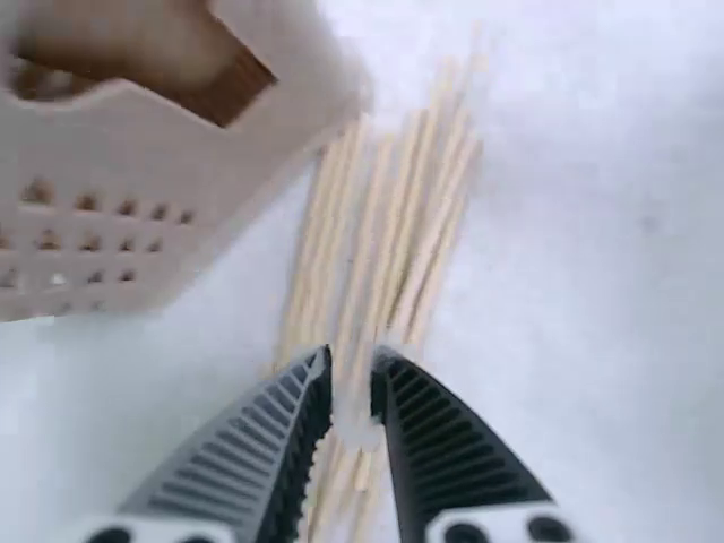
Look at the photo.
Prompt: Say the depth of the basket at (148, 225).
Response: Roughly 0.170 metres from the viewpoint.

Prompt: Say the depth of the point at (515, 210).
Response: Roughly 0.205 metres from the viewpoint.

Prompt: Say the depth of the point at (552, 29).
Response: Roughly 0.207 metres from the viewpoint.

Prompt: Say the depth of the point at (347, 308).
Response: Roughly 0.215 metres from the viewpoint.

Prompt: Say the depth of the point at (233, 205).
Response: Roughly 0.201 metres from the viewpoint.

Prompt: Say the depth of the point at (163, 261).
Response: Roughly 0.199 metres from the viewpoint.

Prompt: I'm trying to figure out if the point at (218, 402) or the point at (595, 388) is closer to the camera. Which?
Response: It's the point at (595, 388).

